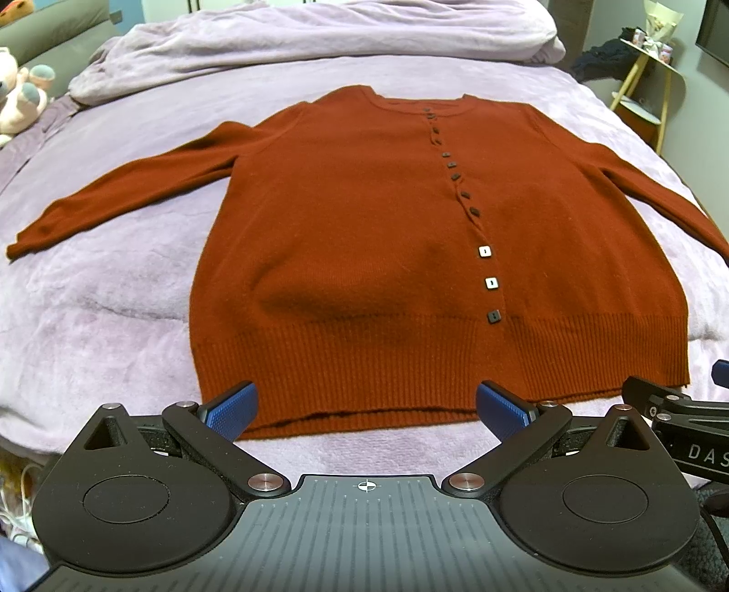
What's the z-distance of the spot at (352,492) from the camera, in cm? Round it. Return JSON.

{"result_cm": 6}

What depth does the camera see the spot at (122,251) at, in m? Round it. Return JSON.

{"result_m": 0.28}

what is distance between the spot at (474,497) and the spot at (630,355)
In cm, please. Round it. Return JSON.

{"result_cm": 26}

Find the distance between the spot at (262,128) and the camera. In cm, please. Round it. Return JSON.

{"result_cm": 43}

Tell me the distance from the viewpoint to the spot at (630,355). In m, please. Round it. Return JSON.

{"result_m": 0.22}

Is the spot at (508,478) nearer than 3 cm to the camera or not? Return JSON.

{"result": false}

